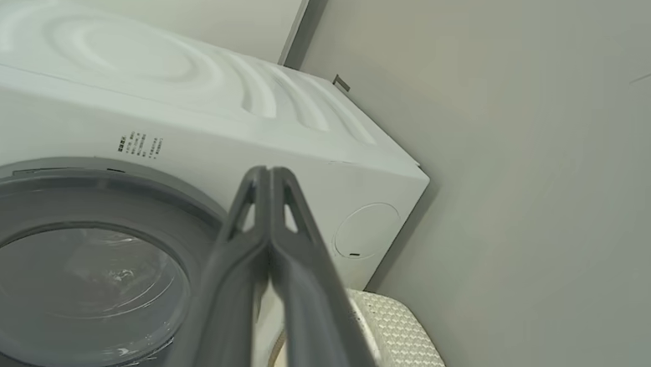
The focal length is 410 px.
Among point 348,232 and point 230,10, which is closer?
point 348,232

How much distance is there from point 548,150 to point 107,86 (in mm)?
481

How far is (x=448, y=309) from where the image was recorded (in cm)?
57.4

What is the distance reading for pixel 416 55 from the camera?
72.2cm

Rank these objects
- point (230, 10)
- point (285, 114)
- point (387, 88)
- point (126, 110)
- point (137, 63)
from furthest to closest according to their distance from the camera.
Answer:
point (230, 10) → point (387, 88) → point (285, 114) → point (137, 63) → point (126, 110)

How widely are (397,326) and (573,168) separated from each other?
0.899 feet

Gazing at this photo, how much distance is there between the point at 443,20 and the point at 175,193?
513 mm

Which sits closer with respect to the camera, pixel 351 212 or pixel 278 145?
pixel 278 145

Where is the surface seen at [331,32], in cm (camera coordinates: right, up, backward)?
(1.6, 36.3, -98.7)

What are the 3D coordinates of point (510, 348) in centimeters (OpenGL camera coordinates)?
(19.6, -17.6, -50.0)

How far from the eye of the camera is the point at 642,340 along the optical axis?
0.405m

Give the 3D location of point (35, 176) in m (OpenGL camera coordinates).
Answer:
(-0.262, 0.004, -0.339)

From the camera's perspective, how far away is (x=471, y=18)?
2.074ft

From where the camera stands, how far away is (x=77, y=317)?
55.3cm

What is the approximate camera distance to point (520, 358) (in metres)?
0.488

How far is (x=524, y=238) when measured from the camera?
51.0 centimetres

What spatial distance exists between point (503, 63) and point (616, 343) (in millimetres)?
336

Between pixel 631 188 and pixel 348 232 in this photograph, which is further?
pixel 348 232

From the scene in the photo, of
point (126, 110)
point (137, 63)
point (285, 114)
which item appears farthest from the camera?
point (285, 114)

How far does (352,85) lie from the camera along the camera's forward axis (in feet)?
2.823

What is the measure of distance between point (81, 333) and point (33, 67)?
40.1cm

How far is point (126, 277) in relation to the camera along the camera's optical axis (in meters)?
0.540

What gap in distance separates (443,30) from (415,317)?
0.435 metres
